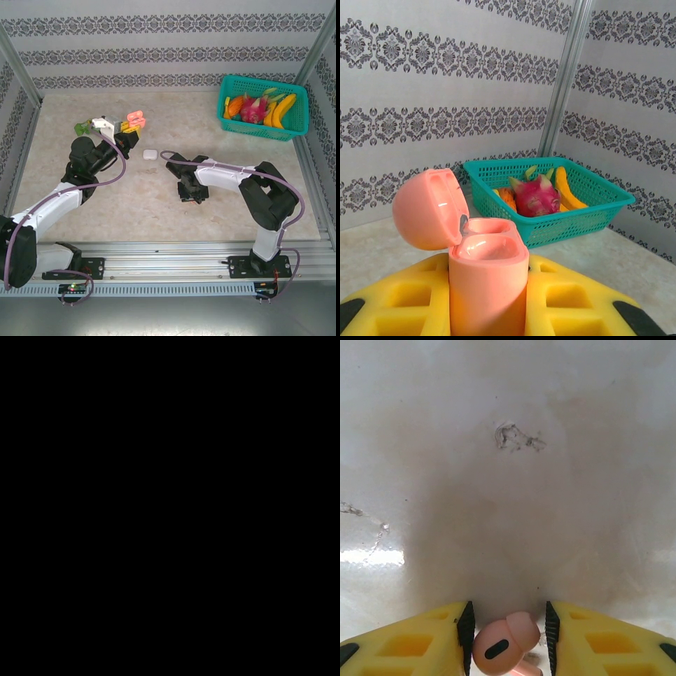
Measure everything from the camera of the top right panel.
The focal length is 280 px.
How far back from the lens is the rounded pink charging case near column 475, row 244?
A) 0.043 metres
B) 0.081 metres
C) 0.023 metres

B

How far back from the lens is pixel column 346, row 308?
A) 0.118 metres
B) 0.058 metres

B

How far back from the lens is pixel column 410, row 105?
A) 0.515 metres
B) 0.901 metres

A

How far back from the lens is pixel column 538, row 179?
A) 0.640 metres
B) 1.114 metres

A

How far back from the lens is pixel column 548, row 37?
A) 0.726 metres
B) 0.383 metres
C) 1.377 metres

A

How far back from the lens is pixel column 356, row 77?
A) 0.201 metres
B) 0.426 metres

B

